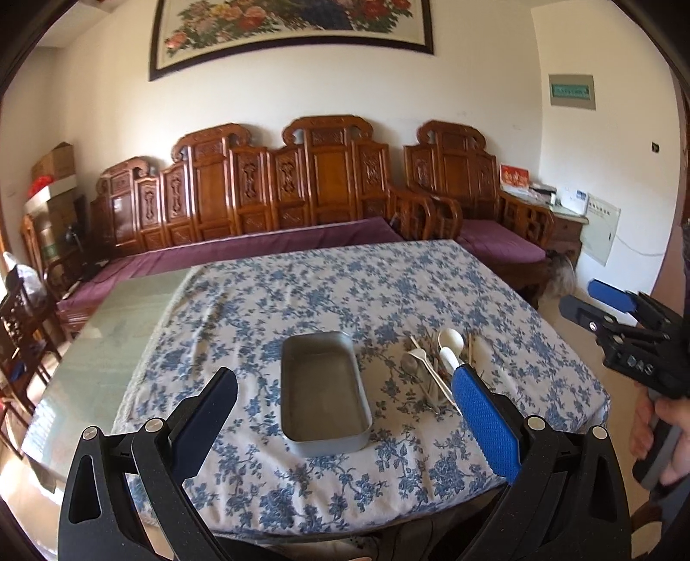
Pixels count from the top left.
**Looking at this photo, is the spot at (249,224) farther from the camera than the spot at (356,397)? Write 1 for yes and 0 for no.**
1

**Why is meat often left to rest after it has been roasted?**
To help it retain its juices.

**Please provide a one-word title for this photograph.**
Tabletop

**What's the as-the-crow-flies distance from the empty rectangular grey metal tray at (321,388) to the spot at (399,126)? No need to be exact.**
1563 millimetres

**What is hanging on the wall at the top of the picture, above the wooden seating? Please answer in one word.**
Painting

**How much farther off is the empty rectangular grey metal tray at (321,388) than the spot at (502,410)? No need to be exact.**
354 millimetres

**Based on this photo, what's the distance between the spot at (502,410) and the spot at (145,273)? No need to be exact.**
1492 millimetres

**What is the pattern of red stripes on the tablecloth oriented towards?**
The tablecloth has blue flowers, not red stripes.

